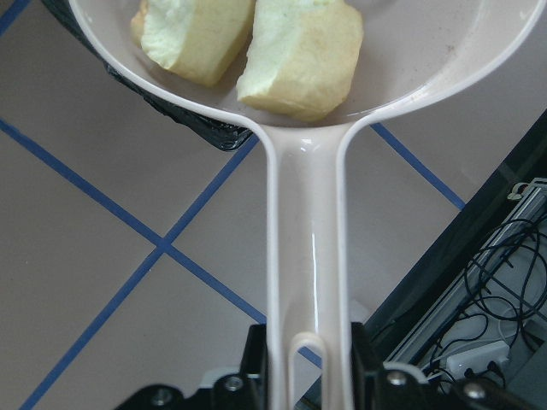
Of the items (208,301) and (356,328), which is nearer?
(356,328)

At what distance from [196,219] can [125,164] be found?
8.6 centimetres

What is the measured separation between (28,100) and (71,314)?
8.29 inches

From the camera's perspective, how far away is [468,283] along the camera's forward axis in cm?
125.9

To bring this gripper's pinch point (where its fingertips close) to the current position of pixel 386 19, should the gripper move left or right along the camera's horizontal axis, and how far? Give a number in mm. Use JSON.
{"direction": "right", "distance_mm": 46}

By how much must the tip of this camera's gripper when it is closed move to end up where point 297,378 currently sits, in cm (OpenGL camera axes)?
(1.2, -13.3, -27.7)

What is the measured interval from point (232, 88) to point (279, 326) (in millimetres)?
132

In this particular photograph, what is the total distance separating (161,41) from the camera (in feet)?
0.67

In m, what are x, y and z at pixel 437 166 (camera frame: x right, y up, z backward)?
(0.179, 0.043, -0.439)

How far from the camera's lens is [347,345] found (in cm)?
12.8

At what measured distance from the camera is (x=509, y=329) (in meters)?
1.30

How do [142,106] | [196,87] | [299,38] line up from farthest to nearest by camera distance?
[142,106]
[196,87]
[299,38]

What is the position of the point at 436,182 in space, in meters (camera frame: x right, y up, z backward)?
(0.179, 0.025, -0.441)

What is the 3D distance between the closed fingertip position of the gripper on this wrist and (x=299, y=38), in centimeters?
14.1

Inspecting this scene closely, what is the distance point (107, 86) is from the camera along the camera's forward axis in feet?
1.22

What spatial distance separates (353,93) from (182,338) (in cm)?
32.2

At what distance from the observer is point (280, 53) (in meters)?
0.19

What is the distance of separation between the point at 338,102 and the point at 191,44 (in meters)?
0.08

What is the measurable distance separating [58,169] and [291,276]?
322 millimetres

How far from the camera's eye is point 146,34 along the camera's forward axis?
0.20 m

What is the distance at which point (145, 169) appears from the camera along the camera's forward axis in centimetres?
39.0

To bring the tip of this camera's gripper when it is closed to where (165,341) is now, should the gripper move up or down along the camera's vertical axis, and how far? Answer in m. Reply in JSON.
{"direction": "down", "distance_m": 0.085}

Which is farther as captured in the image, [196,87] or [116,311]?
[116,311]

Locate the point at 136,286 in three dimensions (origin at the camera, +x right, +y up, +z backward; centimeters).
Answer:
(-14.1, -8.3, -40.5)

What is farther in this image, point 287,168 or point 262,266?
point 262,266

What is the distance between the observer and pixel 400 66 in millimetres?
204

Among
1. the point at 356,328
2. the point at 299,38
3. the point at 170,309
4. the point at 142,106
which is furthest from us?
the point at 170,309
